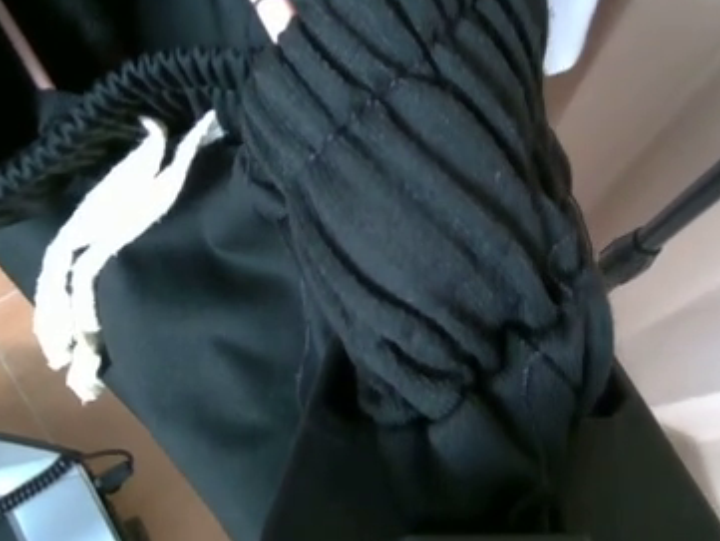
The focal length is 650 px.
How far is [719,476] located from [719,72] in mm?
720

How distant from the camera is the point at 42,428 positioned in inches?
46.02

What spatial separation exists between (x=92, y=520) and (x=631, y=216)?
2.748 ft

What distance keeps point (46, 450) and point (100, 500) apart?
0.099 meters

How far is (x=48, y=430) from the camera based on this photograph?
1.169 metres

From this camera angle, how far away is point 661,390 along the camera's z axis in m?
1.040

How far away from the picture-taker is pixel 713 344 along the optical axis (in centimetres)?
90.2

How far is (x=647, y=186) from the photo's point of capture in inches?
32.61

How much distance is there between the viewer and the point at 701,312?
92.2 centimetres

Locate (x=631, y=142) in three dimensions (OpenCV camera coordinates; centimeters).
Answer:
(35.7, -16.8, 82.0)

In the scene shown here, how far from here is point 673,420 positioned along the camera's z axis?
41.63 inches

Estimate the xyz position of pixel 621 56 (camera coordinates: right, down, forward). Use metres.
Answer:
(0.286, -0.234, 0.679)

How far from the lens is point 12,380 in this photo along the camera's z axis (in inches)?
47.05

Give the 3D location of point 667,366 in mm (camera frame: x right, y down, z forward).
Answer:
(501, 156, 1022)

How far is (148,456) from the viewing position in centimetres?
116.3
